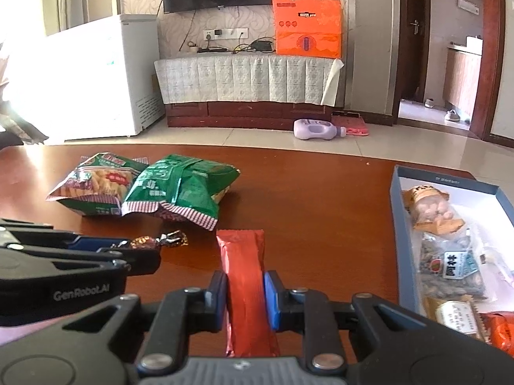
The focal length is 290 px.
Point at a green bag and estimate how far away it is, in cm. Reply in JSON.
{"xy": [178, 186], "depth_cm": 28.7}
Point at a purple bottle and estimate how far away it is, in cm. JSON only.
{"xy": [305, 128], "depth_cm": 172.0}
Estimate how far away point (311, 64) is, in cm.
160.0
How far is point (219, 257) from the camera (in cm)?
28.5
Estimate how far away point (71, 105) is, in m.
1.826
